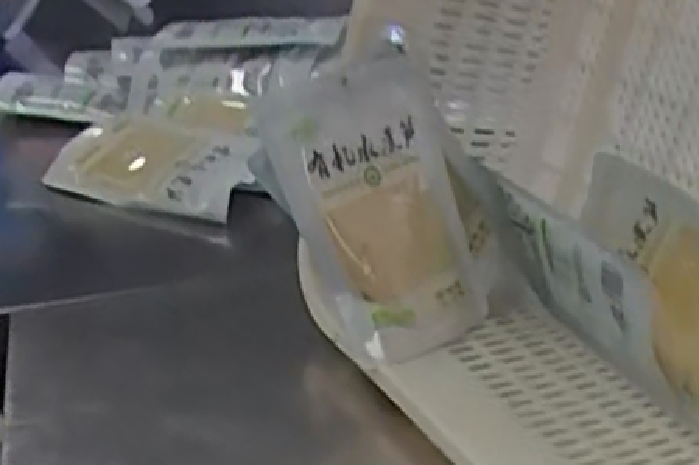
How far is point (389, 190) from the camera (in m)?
0.840
